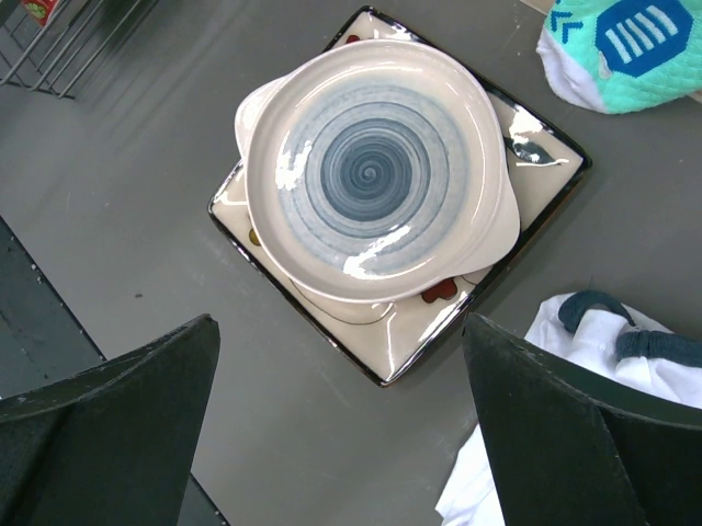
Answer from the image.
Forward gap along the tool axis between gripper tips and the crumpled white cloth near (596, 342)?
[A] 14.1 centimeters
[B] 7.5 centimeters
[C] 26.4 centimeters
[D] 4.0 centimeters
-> [D] 4.0 centimeters
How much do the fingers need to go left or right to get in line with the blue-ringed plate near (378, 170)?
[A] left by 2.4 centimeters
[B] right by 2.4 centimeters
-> [B] right by 2.4 centimeters
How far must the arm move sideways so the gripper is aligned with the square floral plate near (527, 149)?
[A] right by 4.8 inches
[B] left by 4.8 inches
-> [A] right by 4.8 inches
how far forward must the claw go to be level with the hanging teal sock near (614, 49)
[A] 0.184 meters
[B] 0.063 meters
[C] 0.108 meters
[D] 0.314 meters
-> [A] 0.184 meters
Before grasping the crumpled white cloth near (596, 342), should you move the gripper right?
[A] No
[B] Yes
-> [B] Yes
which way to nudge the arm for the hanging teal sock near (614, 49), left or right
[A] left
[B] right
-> [B] right
